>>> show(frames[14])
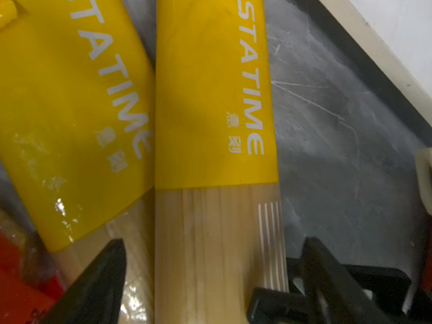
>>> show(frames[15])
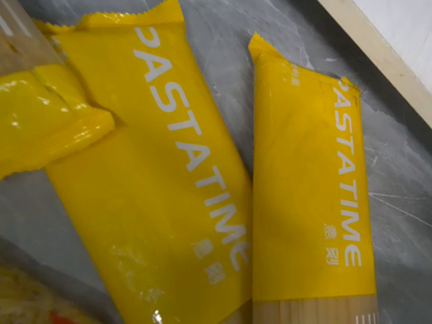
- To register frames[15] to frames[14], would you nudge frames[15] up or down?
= up
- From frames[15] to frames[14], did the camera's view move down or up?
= down
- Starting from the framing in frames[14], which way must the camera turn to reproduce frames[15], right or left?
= left
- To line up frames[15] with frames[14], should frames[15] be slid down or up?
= up
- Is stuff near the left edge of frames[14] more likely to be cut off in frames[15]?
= no
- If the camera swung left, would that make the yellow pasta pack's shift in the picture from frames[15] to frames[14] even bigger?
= no
